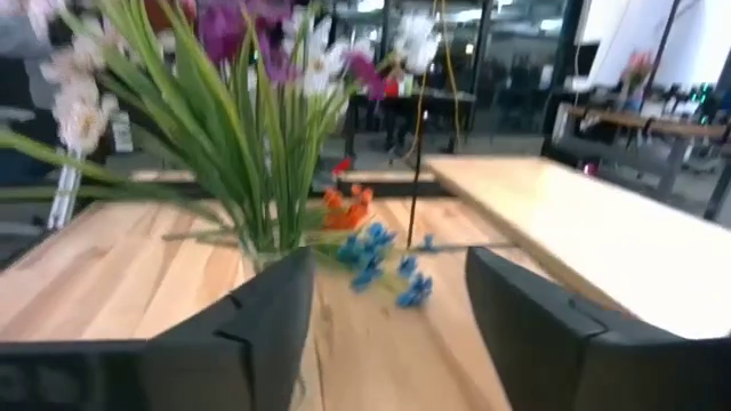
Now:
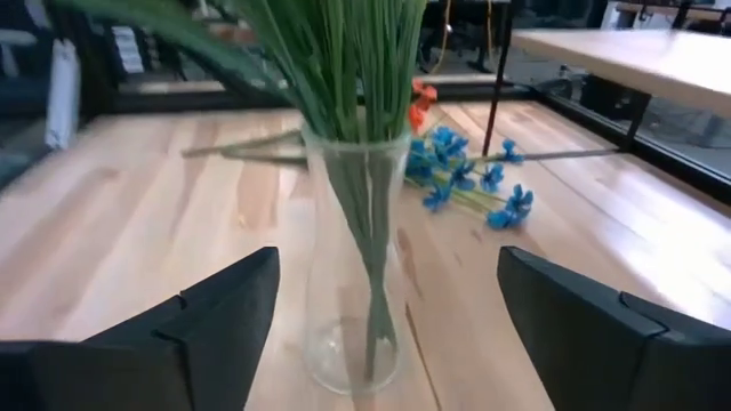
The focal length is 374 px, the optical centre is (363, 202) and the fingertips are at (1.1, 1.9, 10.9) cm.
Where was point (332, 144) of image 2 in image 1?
[257, 254]
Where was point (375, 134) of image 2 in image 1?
[285, 246]
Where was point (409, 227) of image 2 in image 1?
[334, 304]
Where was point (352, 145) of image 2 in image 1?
[270, 254]
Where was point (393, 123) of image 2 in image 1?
[294, 240]
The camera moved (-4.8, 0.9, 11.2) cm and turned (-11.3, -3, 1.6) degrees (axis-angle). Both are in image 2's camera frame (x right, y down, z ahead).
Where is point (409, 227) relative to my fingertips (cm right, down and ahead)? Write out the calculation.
In image 1: (334, 304)
Lens distortion: small
Without the rotation = (334, 304) rotated by (11.3, 3, -1.6) degrees = (356, 228)
Disparity in x = 356 - 409 = -53 px
Pixels from centre = 356 - 363 = -7 px
Depth = (focal length * move right - pixels from centre * move ahead) / disparity = (374 * (-4.8) - (-7) * 11.2) / (-53) = (-1795.2 - (-78.4)) / (-53) = -1716.8 / (-53) = 32.4 cm
Right of the camera = (x - centre x) * depth / focal length = (409 - 363) * 32.4 / 374 = 4.0 cm
Down from the camera = (y - centre y) * depth / focal length = (227 - 202) * 32.4 / 374 = 2.2 cm
Offset = (right, down, depth) - fingertips = (4.0, 2.2, 32.4) - (1.1, 1.9, 10.9) = (2.9, 0.3, 21.5) cm
Is that point where the fingertips would close? no
